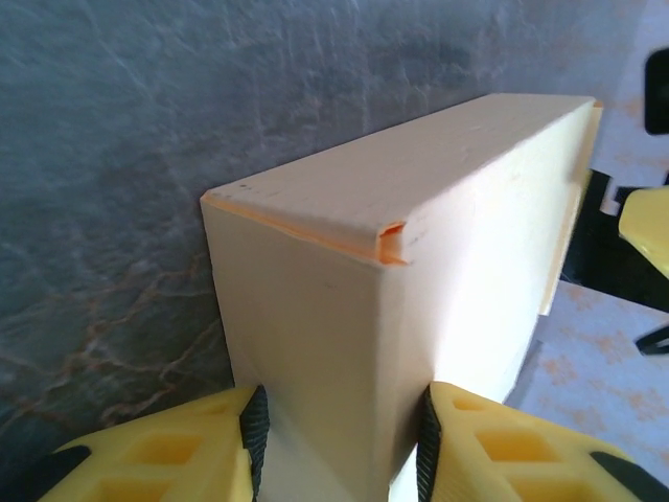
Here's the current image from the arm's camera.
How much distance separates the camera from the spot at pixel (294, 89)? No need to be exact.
Estimated at 0.09 meters.
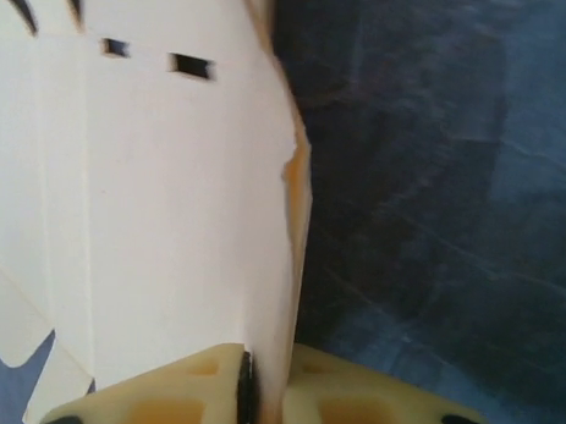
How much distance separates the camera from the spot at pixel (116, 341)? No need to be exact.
Estimated at 0.19 meters.
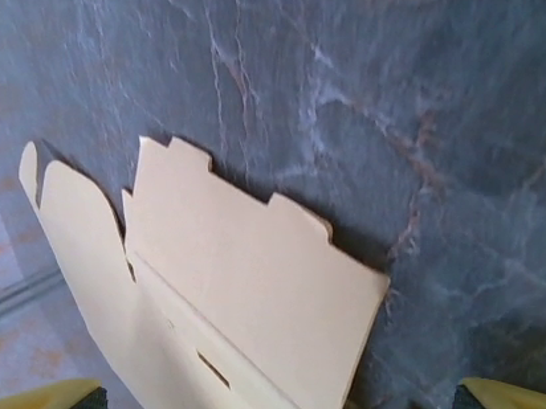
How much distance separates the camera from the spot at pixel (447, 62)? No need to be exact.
Estimated at 0.07 meters.
